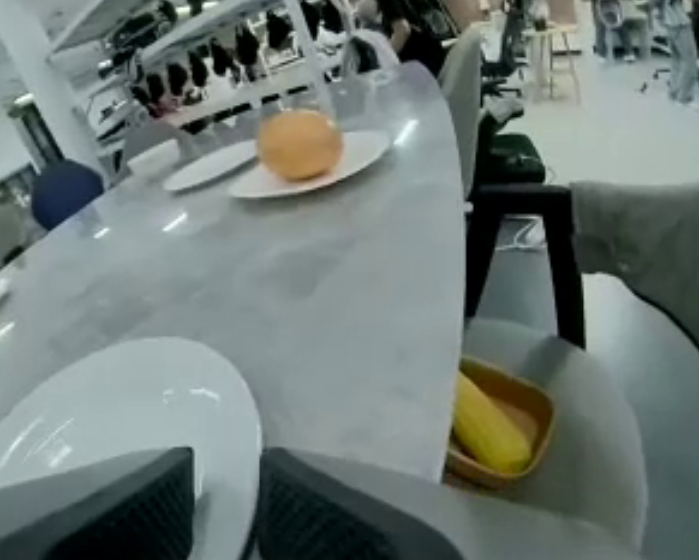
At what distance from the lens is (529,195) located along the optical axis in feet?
1.398

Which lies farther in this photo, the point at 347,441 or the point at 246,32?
the point at 246,32

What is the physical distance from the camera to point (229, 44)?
6.642 ft

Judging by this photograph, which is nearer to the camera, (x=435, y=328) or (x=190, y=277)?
(x=435, y=328)

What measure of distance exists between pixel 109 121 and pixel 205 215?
2.512m

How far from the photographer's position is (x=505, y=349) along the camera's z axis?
0.485 m

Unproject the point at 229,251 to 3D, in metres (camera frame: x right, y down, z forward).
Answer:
(-0.082, -0.020, 0.242)

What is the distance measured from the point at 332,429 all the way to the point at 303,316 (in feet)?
0.203

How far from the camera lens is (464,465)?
13.08 inches

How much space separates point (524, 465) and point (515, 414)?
8.0 centimetres

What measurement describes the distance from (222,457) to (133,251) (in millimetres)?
266

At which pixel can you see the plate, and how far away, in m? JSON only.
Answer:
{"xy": [104, 429], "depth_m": 0.123}

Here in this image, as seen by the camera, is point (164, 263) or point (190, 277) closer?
point (190, 277)

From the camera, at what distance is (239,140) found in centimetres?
60.3

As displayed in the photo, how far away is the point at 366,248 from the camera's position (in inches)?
7.99

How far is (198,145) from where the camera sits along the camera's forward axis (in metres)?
0.717

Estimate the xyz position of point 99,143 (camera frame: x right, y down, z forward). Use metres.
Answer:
(-1.771, -1.036, 2.123)

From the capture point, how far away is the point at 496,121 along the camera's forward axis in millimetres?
1245
